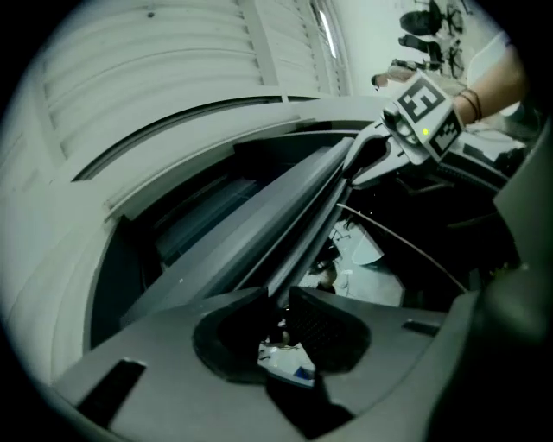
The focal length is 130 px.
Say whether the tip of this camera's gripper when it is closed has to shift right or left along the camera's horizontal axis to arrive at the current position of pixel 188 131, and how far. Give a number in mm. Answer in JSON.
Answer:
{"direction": "left", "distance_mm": 467}

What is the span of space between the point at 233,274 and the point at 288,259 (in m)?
0.06

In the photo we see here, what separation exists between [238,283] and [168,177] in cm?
69.9

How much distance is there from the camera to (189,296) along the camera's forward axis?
0.350ft

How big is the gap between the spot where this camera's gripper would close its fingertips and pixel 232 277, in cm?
5.6

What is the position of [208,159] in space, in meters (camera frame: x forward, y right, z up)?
(0.655, -0.403, 0.354)

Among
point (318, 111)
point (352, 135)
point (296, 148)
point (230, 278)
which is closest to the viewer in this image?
point (230, 278)

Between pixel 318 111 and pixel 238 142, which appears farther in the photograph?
pixel 318 111

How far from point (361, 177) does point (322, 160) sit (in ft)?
0.35

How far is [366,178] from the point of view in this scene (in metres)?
0.18

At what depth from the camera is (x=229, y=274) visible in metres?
0.12

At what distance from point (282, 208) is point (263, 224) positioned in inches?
1.28

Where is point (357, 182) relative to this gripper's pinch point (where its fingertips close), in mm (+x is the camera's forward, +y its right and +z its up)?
(80, 120, 116)

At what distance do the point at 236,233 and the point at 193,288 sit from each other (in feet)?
0.26

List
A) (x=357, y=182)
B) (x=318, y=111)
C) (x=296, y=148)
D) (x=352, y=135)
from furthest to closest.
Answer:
(x=318, y=111) → (x=296, y=148) → (x=352, y=135) → (x=357, y=182)

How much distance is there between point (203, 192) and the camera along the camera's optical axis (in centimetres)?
68.8

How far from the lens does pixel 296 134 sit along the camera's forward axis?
50.3 centimetres

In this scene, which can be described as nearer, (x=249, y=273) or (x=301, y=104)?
(x=249, y=273)

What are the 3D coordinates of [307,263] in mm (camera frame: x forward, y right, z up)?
(143, 32, -49)

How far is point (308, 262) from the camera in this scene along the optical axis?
14.3 centimetres

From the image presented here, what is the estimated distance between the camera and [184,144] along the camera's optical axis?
20.29 inches

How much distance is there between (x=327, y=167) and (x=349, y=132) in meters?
0.29

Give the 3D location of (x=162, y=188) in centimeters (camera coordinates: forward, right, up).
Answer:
(50.8, -57.9, 16.0)

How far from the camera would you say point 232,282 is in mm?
118

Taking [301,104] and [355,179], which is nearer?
[355,179]

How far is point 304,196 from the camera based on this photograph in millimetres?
184
